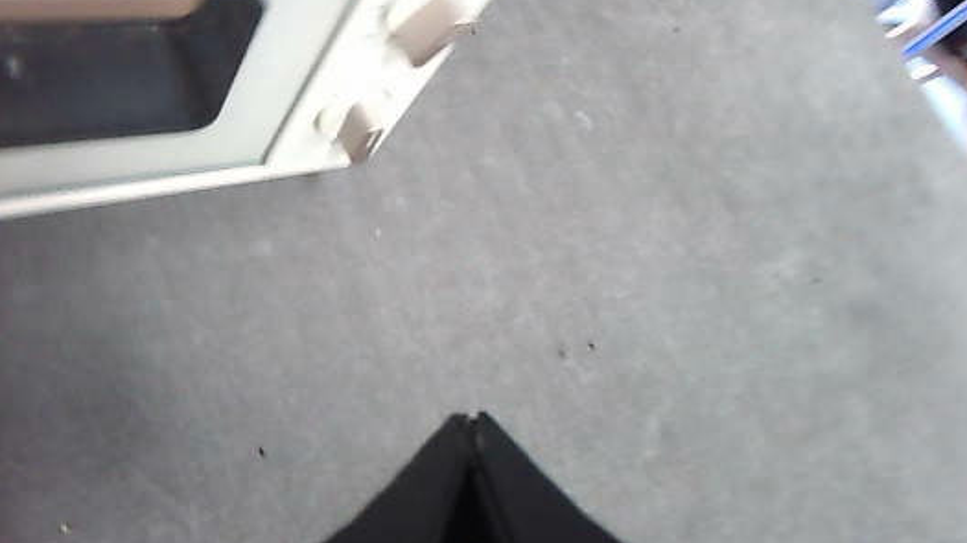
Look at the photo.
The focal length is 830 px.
> What lateral and vertical jog brings the TCP onto the line toward the cream-white Toshiba oven?
0.098 m left / 0.057 m up
> The cream-white Toshiba oven — how far ahead of the fingertips along the approach axis?
0.135 m
